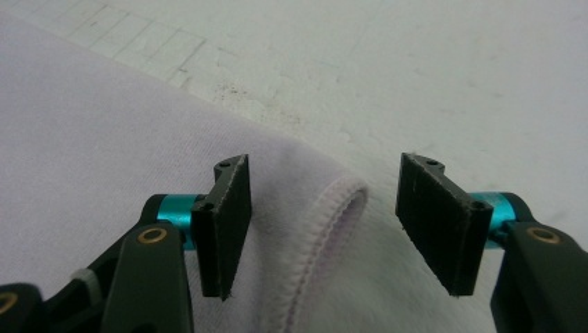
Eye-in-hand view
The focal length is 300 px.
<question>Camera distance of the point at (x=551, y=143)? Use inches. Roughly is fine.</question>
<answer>roughly 5 inches</answer>
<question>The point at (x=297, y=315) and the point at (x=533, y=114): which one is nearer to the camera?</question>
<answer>the point at (x=297, y=315)</answer>
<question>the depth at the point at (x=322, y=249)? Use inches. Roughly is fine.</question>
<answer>roughly 3 inches</answer>
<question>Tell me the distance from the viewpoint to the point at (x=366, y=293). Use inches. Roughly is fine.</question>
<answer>roughly 4 inches</answer>
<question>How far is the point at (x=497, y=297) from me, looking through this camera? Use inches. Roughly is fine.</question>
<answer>roughly 3 inches</answer>
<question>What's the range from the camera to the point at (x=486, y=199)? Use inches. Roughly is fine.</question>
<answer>roughly 3 inches</answer>
